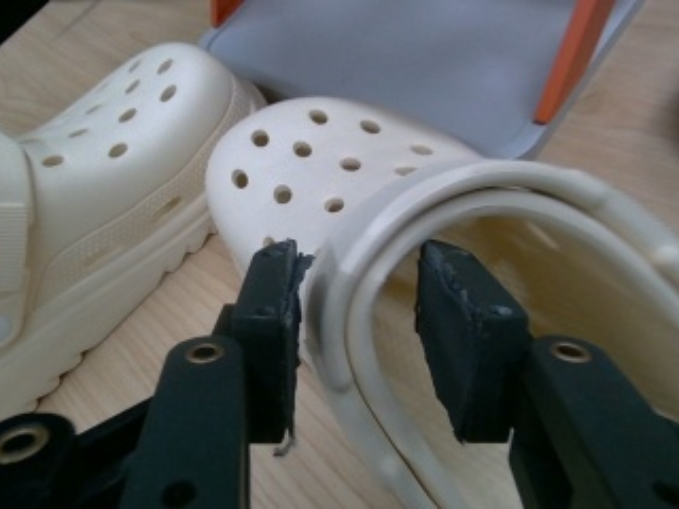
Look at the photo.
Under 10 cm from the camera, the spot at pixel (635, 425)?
Yes.
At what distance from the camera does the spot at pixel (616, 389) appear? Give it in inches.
2.5
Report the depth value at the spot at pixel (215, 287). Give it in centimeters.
23.2
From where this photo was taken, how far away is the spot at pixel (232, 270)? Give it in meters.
0.234
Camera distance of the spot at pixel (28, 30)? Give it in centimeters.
43.9
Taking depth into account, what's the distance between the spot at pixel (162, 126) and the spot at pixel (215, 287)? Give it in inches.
3.2
